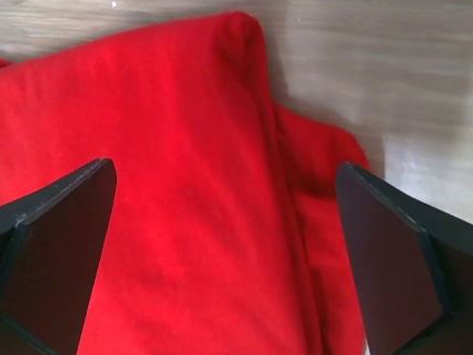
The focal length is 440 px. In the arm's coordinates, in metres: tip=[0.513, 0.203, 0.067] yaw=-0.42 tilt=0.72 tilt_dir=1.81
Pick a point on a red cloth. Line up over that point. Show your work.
Red cloth: pixel (225, 283)
Spot straight below the gripper: (250, 146)
Offset right in the image: about -0.013 m
Offset up in the image: about -0.072 m
Image right, in the arm's axes = (cos(yaw), sin(yaw)) = (cos(-0.42), sin(-0.42)) = (0.913, -0.408)
Image up, in the arm's axes = (-sin(yaw), cos(yaw)) = (0.408, 0.913)
Move = offset right * image right + offset up * image up = -0.013 * (0.913, -0.408) + (-0.072) * (0.408, 0.913) = (-0.041, -0.060) m
New position = tip + move = (0.513, 0.203) + (-0.041, -0.060) = (0.472, 0.143) m
Length of the move = sqrt((-0.041)^2 + (-0.060)^2) = 0.073 m
Lined up to begin with (within 0.02 m)? 0.073 >= 0.02, so no
